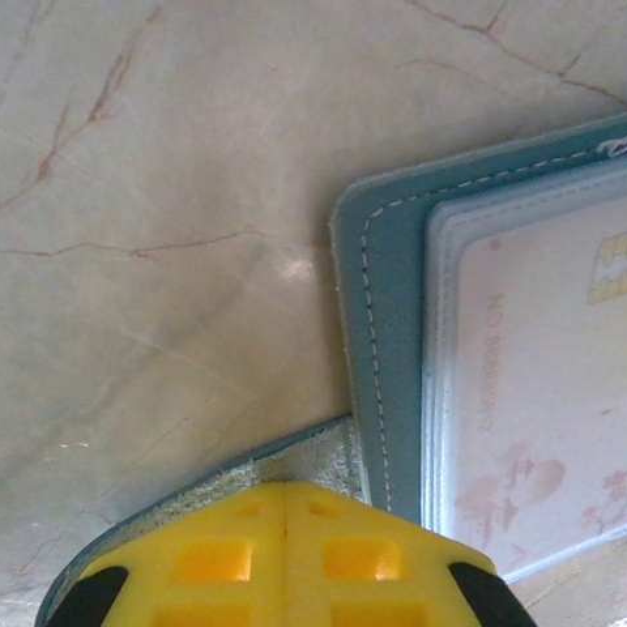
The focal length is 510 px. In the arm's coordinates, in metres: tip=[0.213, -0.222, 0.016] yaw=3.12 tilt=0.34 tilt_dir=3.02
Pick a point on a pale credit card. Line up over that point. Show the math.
Pale credit card: pixel (550, 392)
Where the gripper would land: (280, 499)
Gap right in the image ≈ 0.045 m
Gap up in the image ≈ 0.022 m
Image right, in the arm's axes = (cos(yaw), sin(yaw)) = (cos(3.12), sin(3.12)) = (-1.000, 0.022)
Image up, in the arm's axes = (-sin(yaw), cos(yaw)) = (-0.022, -1.000)
Move = gap right * image right + gap up * image up = 0.045 * (-1.000, 0.022) + 0.022 * (-0.022, -1.000) = (-0.045, -0.021) m
Target = tip + move = (0.213, -0.222) + (-0.045, -0.021) = (0.168, -0.243) m
Distance to move = sqrt((-0.045)^2 + (-0.021)^2) = 0.050 m
Lined up before the move (within 0.02 m)? 0.050 >= 0.02, so no
